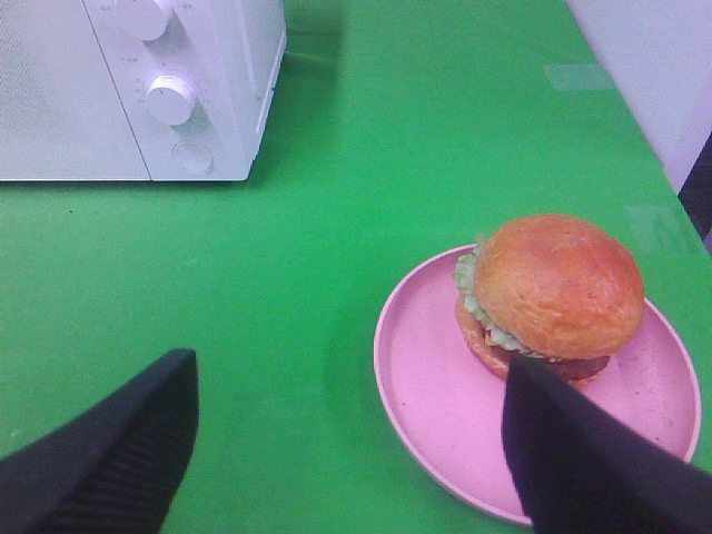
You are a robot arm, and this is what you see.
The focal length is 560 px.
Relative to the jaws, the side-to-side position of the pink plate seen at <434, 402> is 0.052 m to the right.
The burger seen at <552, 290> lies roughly 0.236 m from the fingertips.
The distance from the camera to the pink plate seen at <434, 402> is 0.378 m.
